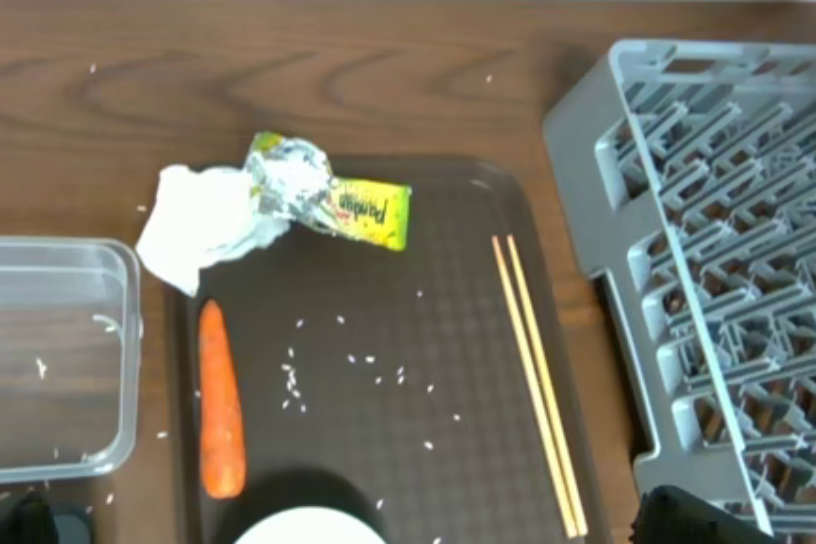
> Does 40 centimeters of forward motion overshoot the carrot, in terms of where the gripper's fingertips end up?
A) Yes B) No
A
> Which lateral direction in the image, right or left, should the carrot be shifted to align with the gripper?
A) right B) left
A
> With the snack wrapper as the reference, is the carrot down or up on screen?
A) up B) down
B
